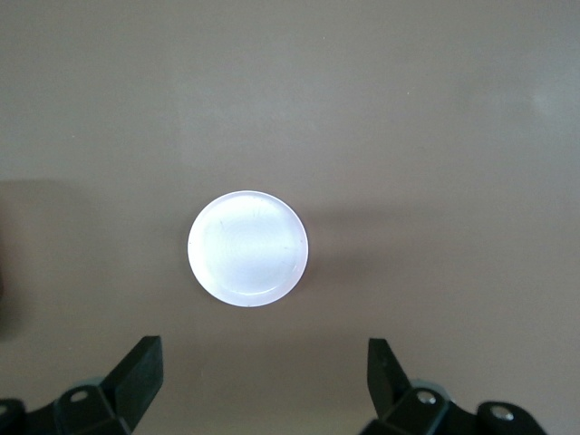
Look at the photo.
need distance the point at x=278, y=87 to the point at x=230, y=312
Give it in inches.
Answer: 14.3 inches.
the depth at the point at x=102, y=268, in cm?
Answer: 55.9 centimetres.
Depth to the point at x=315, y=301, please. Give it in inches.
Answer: 22.9 inches.
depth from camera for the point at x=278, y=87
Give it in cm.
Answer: 52.2 centimetres.
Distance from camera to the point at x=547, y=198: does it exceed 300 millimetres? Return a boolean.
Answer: True
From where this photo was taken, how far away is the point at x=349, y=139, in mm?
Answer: 539 millimetres.
